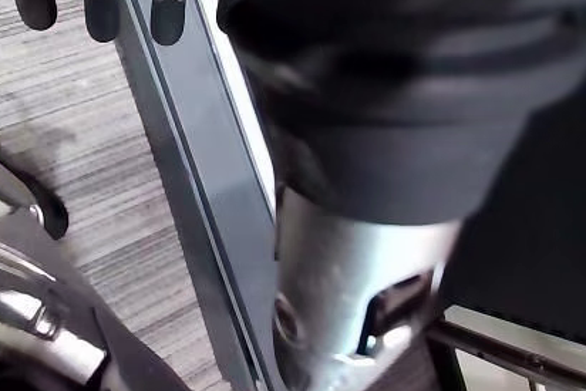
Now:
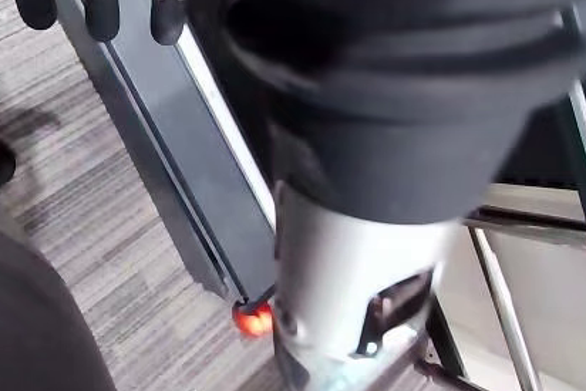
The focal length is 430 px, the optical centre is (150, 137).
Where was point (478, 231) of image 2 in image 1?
[543, 386]
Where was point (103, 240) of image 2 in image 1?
[137, 316]
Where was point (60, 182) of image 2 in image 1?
[106, 248]
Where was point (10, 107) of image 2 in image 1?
[73, 167]
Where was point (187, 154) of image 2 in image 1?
[239, 247]
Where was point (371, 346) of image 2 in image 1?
on the gripper
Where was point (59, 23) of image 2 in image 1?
[132, 96]
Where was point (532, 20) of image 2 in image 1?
on the gripper
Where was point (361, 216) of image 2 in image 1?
on the gripper
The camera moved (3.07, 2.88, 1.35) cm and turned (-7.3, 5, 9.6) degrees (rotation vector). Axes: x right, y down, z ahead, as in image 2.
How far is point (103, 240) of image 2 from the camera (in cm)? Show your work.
Same point in image 1: (137, 316)
Lens distortion: small
With the camera's turn undone = (137, 316) rotated by (7.3, -5, -9.6) degrees = (125, 258)
Disparity in x = 125 − 103 = 22 px
Pixels from centre = 125 − 150 = -25 px
Depth = (focal length × move right − pixels from centre × move ahead) ÷ disparity = (430 × 3.07 − (-25) × 1.35) ÷ 22 = (1320.1 − (-33.75)) ÷ 22 = 1353.85 ÷ 22 = 61.5 cm
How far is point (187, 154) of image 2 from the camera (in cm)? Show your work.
Same point in image 1: (239, 247)
Lens distortion: small
With the camera's turn undone = (239, 247) rotated by (7.3, -5, -9.6) degrees = (211, 177)
Disparity in x = 211 − 187 = 24 px
Pixels from centre = 211 − 150 = 61 px
Depth = (focal length × move right − pixels from centre × move ahead) ÷ disparity = (430 × 3.07 − 61 × 1.35) ÷ 24 = (1320.1 − 82.35) ÷ 24 = 1237.75 ÷ 24 = 51.6 cm
